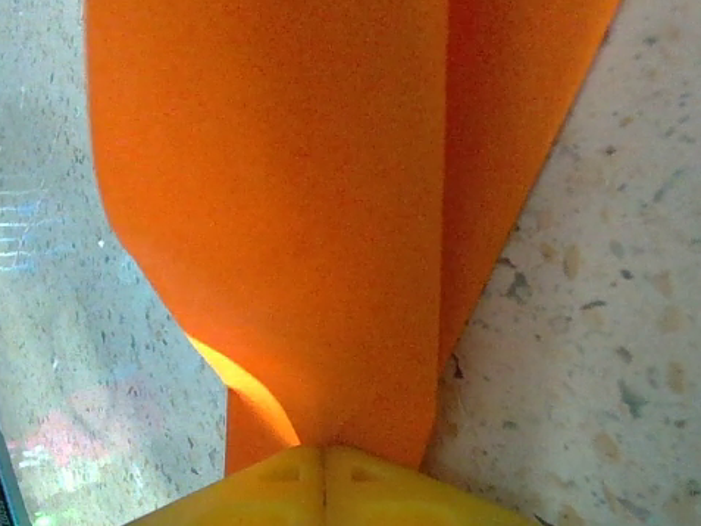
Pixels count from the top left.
(1) the depth at point (410, 140)?
Solution: 0.074 m
(2) Would you say the paper at (287, 124) sits under 0.12 m away from the camera? (yes/no)
Solution: yes
(3) Camera distance of point (285, 251)?
Solution: 0.089 m
(4) Hey, which is nearer the camera, point (74, 379) or point (565, 250)?
Solution: point (565, 250)
(5) How far is point (74, 379) to the paper at (287, 124)?
Solution: 0.181 m
(6) Estimate how far from the lens point (406, 122) is.
Solution: 0.074 m
(7) What's the depth to point (381, 218)?
Solution: 0.079 m
(8) From the camera, how far is point (287, 459)?
Solution: 0.083 m
